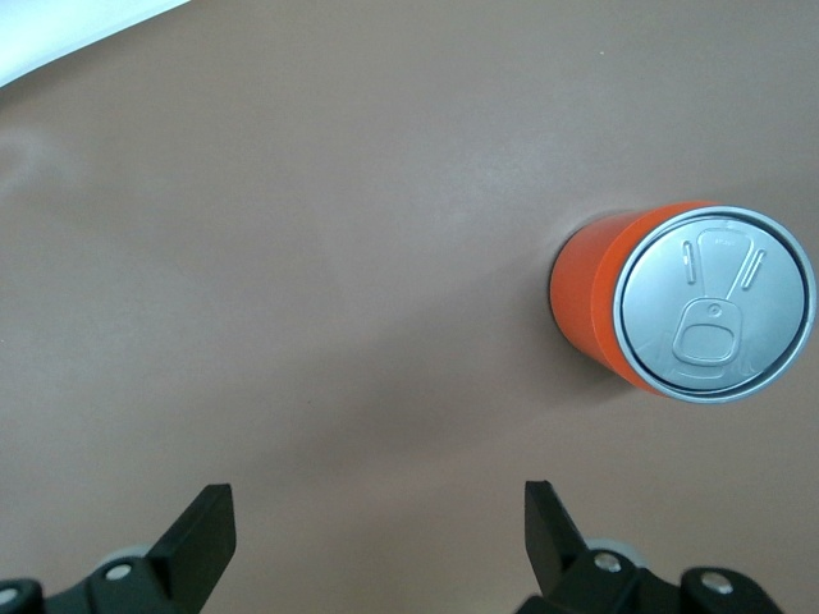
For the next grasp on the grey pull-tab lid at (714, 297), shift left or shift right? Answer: Right
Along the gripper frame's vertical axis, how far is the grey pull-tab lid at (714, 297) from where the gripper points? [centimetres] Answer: 4.1 centimeters up
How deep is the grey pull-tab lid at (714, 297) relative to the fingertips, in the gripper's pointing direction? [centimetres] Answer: 24.6 centimeters
